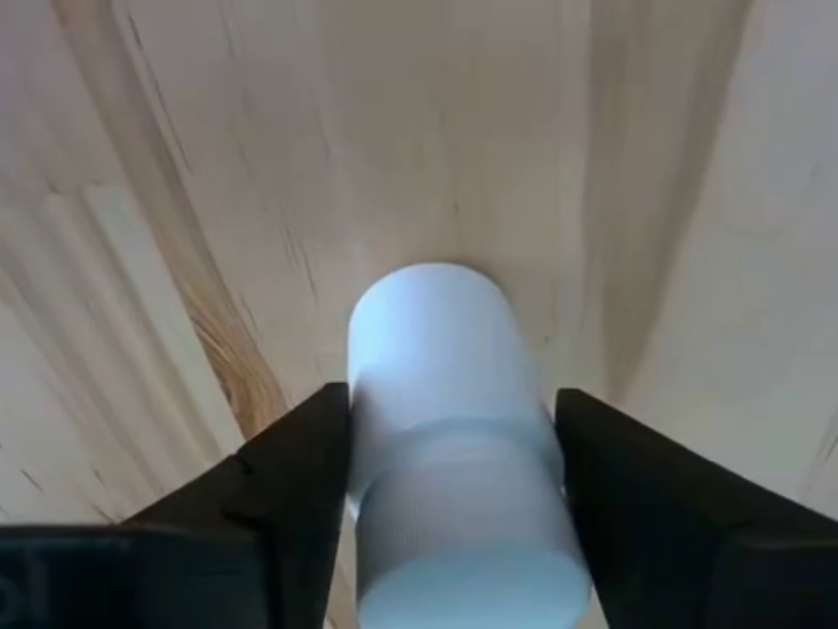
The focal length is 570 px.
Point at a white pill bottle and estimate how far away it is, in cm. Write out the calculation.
Pixel: (442, 374)
Edges: (352, 461), (557, 439)
Size in pixels = √((557 - 352)² + (461 - 439)²) = 206 px
Actual size ≈ 3.5 cm
Distance = focal length · actual size / size in pixels = 570 · 3.5 / 206 = 9.7 cm
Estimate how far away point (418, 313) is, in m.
0.12
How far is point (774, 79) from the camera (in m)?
0.12
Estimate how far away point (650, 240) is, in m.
0.14
